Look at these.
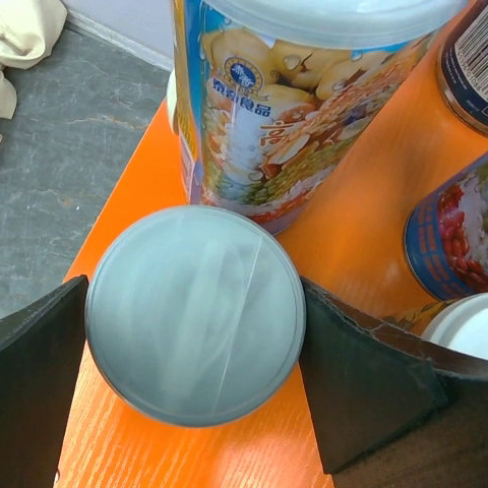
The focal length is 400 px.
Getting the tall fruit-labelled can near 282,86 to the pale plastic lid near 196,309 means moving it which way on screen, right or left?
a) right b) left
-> b) left
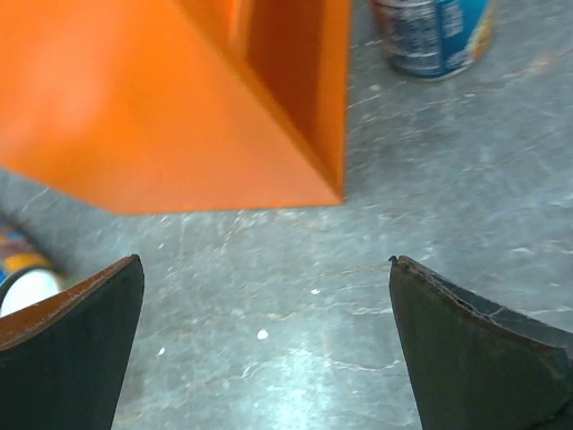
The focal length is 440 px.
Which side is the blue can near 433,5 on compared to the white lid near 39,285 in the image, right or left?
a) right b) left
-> a) right
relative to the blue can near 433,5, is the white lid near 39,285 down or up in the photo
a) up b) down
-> b) down
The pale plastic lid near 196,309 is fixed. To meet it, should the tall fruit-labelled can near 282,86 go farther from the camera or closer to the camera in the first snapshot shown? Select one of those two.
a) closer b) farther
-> b) farther
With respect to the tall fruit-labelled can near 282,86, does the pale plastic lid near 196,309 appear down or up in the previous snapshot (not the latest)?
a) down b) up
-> a) down
